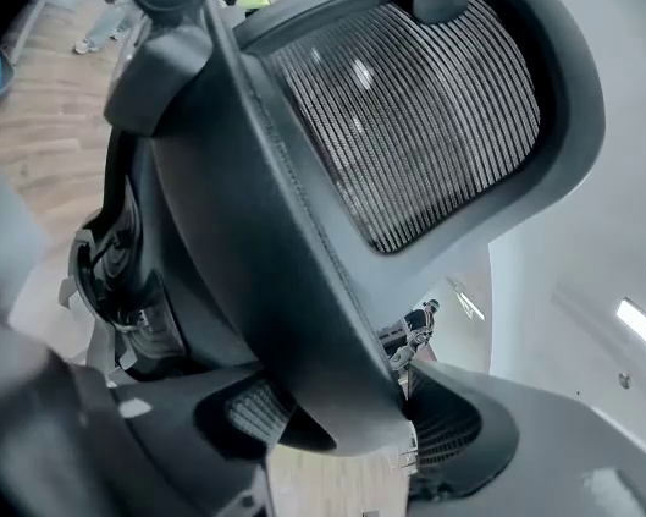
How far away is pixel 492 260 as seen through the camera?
144.5cm

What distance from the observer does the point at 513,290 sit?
5.011 feet

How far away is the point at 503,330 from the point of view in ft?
5.78

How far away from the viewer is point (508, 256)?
1398 mm

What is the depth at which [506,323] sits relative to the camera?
1.71 meters
